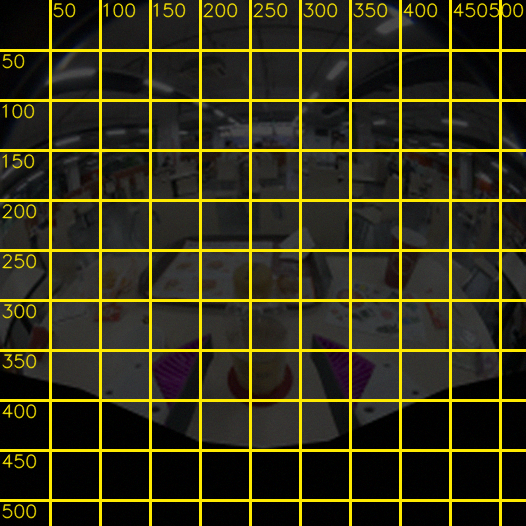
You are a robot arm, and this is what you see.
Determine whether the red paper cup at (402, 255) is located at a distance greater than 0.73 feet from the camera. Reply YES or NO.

YES

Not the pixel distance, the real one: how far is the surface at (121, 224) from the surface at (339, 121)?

about 25.9 feet

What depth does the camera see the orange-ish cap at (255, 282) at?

about 0.5 feet

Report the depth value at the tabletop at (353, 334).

about 1.0 feet

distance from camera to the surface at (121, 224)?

about 10.9 feet

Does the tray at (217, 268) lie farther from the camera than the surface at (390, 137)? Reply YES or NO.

NO

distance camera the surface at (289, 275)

about 1.5 feet

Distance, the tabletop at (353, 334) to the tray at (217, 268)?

about 1.1 feet

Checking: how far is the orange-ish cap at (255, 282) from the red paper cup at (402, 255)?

about 1.2 feet

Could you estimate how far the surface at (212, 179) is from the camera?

about 19.3 feet

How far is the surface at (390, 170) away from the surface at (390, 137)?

about 5.9 feet

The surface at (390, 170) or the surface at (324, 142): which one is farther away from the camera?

the surface at (324, 142)

